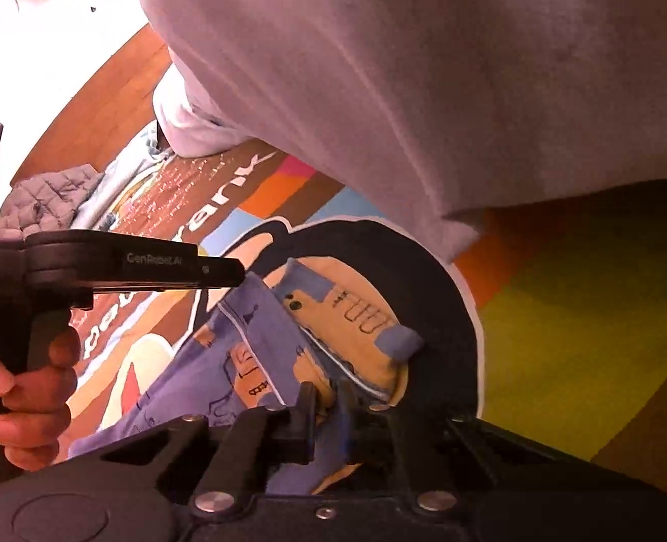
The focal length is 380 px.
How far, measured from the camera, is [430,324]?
0.532ft

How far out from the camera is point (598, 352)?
105 millimetres

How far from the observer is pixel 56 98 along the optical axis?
135.4cm

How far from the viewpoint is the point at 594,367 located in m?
0.103

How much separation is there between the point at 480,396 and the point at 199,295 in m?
0.277

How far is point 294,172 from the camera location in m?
0.374

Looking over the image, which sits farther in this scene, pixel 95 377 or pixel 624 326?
pixel 95 377

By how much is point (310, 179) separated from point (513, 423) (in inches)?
10.96

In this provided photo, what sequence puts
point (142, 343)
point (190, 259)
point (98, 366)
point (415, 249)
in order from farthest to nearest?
point (98, 366) → point (142, 343) → point (415, 249) → point (190, 259)

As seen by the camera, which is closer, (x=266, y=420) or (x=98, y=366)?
(x=266, y=420)

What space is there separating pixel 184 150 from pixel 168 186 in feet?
0.391

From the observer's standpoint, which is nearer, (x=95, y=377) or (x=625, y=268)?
(x=625, y=268)

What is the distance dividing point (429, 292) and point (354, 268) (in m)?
0.059

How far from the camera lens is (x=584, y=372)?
0.104 m

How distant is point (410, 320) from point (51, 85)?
2065 mm

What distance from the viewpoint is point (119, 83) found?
1.413m

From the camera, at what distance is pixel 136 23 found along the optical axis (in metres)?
1.383

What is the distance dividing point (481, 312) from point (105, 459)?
0.141 metres

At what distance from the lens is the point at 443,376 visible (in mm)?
142

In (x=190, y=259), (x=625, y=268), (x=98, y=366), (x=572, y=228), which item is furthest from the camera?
(x=98, y=366)

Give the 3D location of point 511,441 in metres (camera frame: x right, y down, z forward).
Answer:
(0.040, 0.038, 0.072)

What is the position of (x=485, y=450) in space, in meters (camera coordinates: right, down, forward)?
(0.032, 0.037, 0.069)

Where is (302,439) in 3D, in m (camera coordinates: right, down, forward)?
(-0.008, 0.043, 0.089)
